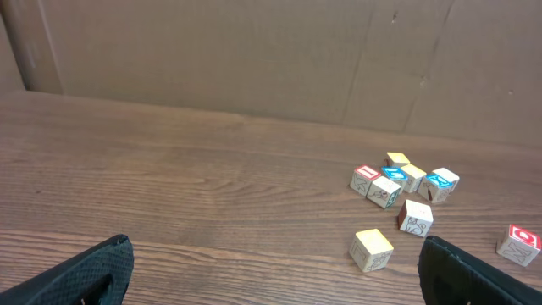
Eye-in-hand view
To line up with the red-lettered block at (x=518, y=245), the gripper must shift right.
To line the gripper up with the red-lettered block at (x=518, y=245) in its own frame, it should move 28.5 cm right and 16.2 cm down.
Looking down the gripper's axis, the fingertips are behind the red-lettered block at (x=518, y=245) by 16.6 cm.
